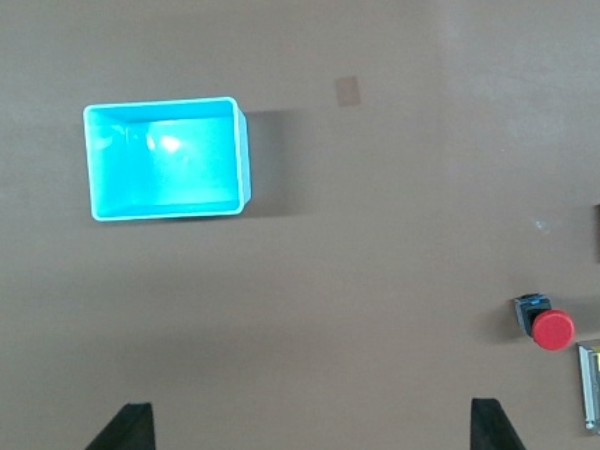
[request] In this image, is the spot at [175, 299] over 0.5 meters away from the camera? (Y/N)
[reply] Y.
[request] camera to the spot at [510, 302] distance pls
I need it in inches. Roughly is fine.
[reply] About 22 inches from the camera.
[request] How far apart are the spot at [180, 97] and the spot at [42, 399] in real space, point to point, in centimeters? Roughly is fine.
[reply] That's roughly 37 centimeters.
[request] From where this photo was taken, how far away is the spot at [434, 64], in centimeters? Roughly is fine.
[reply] 54 centimeters from the camera.
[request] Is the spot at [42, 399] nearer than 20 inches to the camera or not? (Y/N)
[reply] N.
